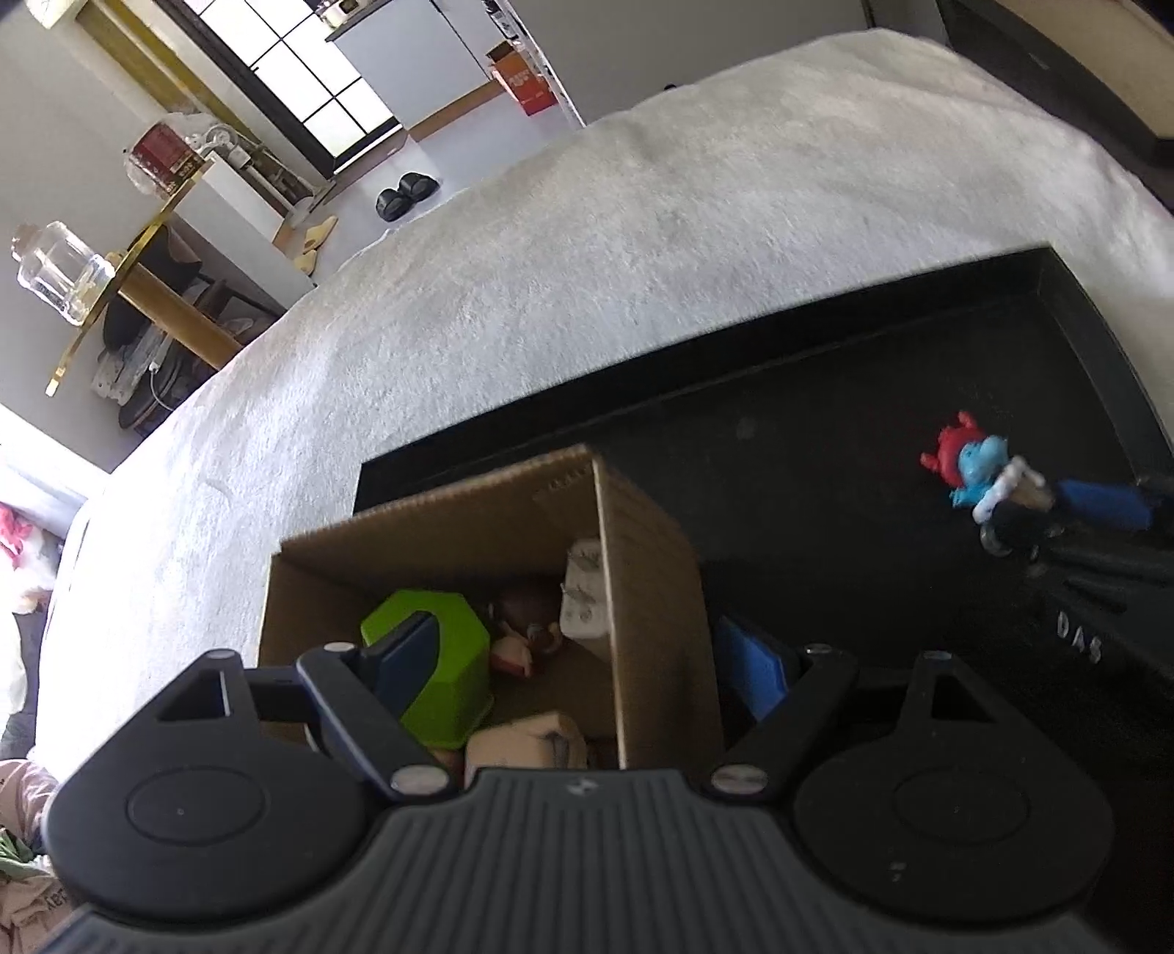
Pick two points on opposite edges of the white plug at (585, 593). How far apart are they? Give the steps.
Physical size ~ 3.7 cm
Edges: (585, 539), (585, 646)
Size in the image = 646 - 539 = 107 px
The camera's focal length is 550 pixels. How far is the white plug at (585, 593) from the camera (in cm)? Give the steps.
Depth = focal length * physical size / size in the image = 550 * 3.7 / 107 = 19.0 cm
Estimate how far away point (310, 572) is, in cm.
21.2
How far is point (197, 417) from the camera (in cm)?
62.9
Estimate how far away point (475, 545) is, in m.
0.196
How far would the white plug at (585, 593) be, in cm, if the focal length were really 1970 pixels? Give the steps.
Depth = focal length * physical size / size in the image = 1970 * 3.7 / 107 = 68.1 cm
